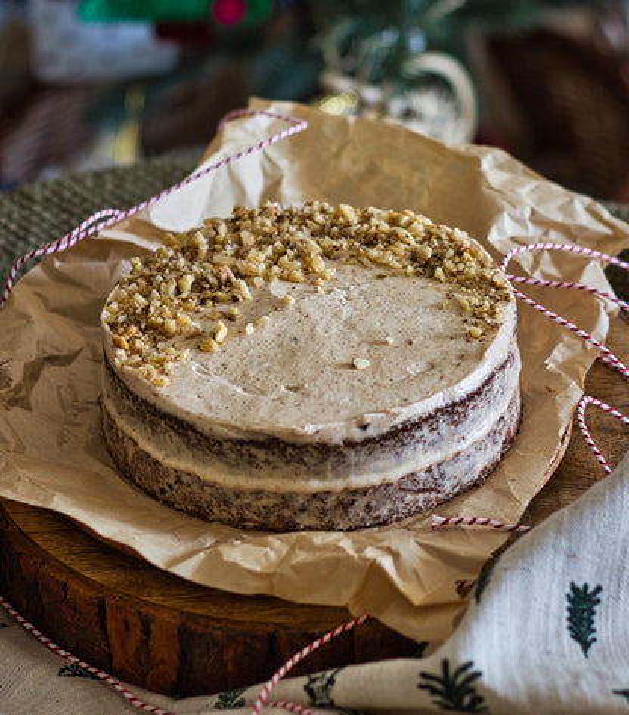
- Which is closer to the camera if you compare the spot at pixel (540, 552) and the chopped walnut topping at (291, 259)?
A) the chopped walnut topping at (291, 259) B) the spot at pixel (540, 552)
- B
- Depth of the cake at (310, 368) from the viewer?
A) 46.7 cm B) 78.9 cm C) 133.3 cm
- B
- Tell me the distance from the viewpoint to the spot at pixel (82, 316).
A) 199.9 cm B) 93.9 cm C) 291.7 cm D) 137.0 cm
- B
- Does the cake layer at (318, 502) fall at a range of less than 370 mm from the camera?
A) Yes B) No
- B
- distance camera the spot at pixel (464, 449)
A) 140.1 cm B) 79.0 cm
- B
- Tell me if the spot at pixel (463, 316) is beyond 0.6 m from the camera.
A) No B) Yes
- B
